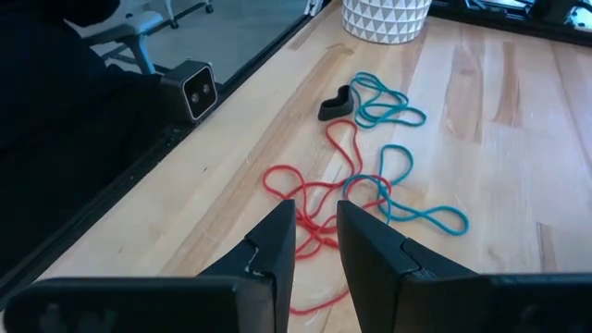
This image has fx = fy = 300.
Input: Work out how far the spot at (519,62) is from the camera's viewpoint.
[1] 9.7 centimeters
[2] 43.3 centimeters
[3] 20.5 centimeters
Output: 2
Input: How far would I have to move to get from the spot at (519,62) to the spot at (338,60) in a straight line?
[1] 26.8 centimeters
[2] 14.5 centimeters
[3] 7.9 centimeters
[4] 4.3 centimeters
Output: 1
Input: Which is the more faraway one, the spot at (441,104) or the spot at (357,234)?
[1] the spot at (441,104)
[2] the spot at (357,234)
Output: 1
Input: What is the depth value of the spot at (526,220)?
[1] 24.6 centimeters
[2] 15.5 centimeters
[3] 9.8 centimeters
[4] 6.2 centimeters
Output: 1
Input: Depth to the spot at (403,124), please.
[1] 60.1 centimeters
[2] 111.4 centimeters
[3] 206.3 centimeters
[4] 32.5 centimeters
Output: 4
